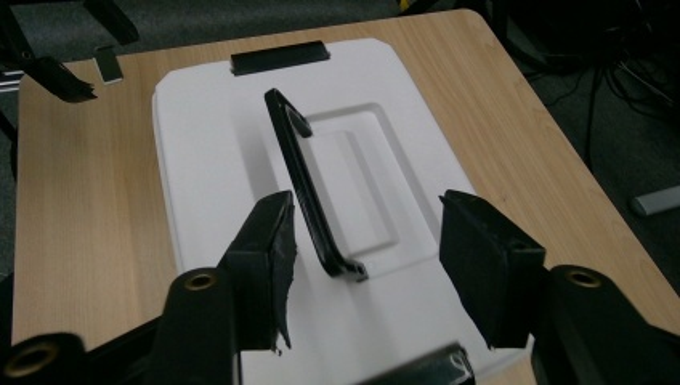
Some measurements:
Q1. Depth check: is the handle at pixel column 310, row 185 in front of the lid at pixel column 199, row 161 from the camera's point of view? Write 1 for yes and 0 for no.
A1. 1

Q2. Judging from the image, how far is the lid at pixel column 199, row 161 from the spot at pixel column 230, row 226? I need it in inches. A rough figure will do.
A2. About 2 inches.

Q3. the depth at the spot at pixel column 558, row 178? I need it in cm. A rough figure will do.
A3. About 41 centimetres.

